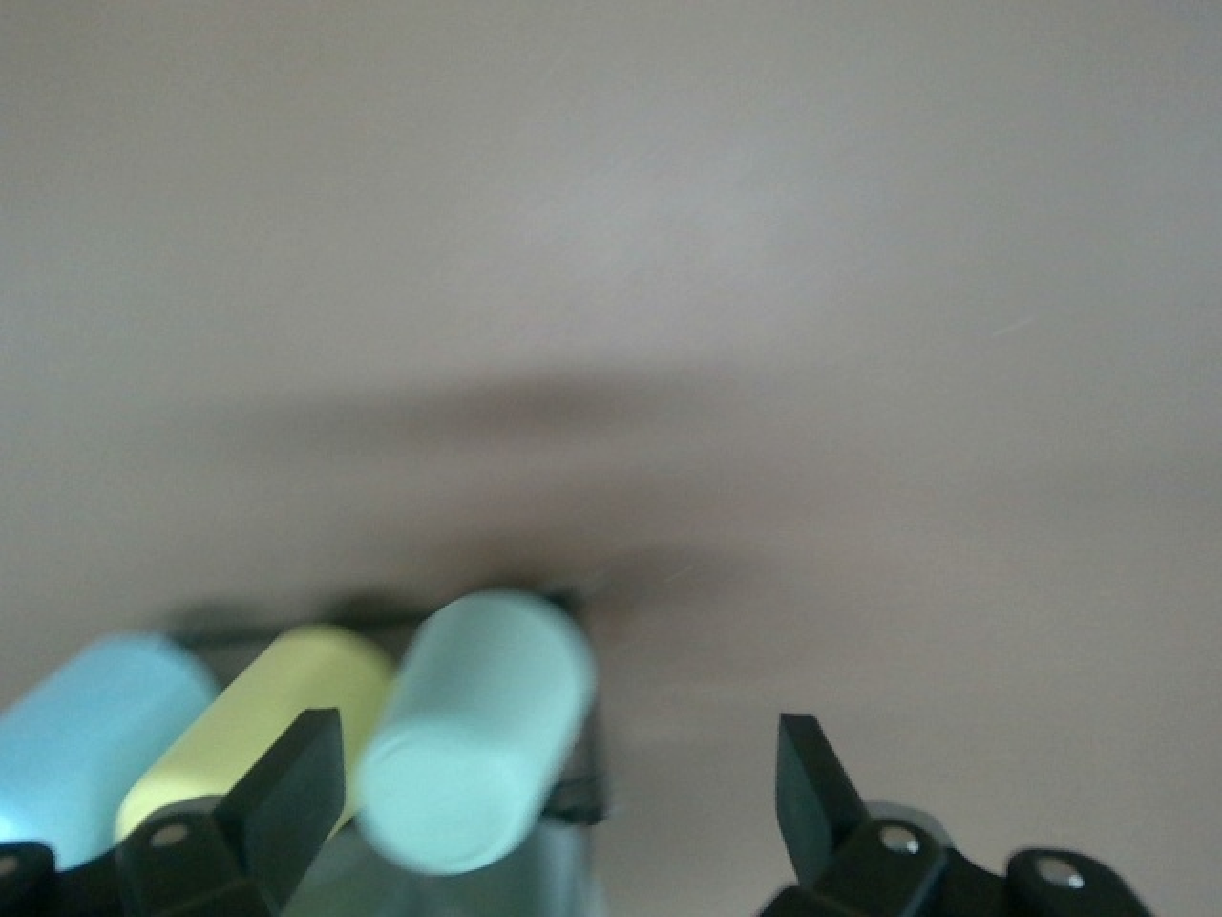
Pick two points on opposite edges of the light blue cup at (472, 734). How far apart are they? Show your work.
True size ≈ 11.0 cm
Edges: (408, 867), (539, 599)
Apparent size = sqrt((539 - 408)^2 + (867 - 599)^2) = 298 px
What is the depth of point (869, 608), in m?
0.392
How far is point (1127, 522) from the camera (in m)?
0.386
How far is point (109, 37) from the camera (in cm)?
32.8
